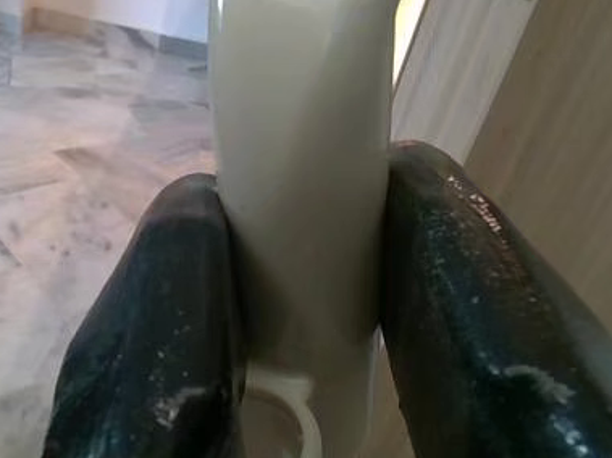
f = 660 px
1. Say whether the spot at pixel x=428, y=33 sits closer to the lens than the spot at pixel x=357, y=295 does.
No
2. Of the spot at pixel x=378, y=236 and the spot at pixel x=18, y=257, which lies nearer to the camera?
The spot at pixel x=378, y=236
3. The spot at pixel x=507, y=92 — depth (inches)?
About 31.4in
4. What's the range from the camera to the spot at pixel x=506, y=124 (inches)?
About 32.2in
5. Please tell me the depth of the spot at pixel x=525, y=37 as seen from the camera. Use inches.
About 30.3in
